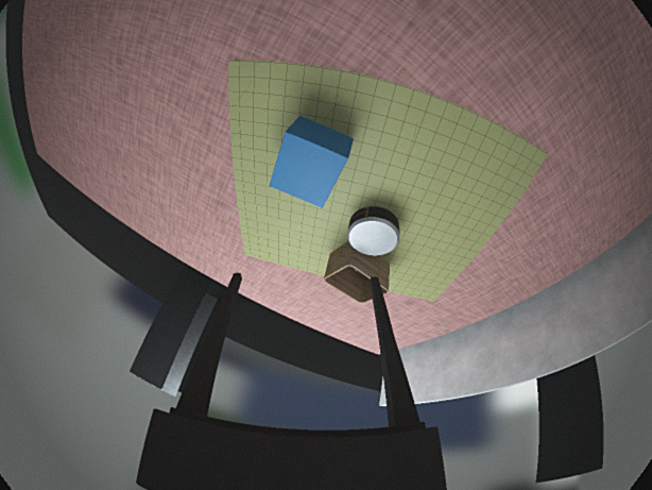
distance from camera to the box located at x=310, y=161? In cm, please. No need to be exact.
It's about 28cm away.
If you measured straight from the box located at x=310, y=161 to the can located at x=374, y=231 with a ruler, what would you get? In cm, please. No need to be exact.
I get 15cm.
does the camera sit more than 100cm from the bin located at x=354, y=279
Nope
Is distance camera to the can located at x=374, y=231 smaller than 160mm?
Nope
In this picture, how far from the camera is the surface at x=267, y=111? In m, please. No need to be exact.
Roughly 0.29m from the viewpoint.
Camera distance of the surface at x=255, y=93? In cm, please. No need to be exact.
Close to 28cm.
